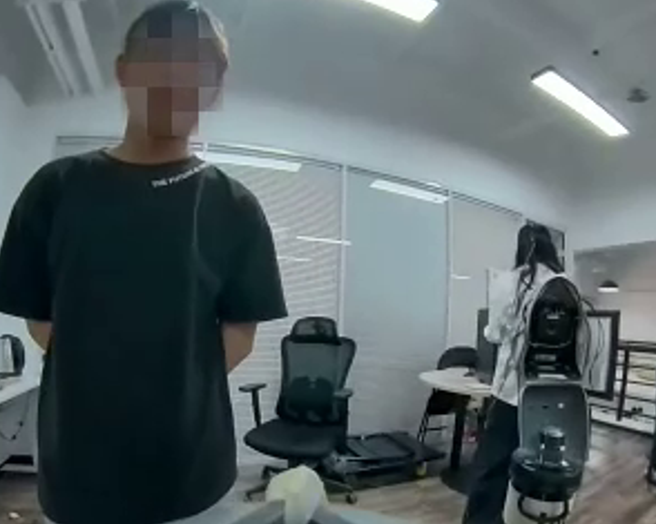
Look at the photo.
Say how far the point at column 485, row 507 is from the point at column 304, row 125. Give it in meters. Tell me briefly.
About 2.89 meters apart.
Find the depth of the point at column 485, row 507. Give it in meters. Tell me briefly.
The camera is 1.30 meters from the point at column 485, row 507.
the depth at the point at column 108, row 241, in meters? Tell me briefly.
Roughly 0.47 meters from the viewpoint.
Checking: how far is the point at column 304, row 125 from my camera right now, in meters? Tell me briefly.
The depth is 2.77 meters.
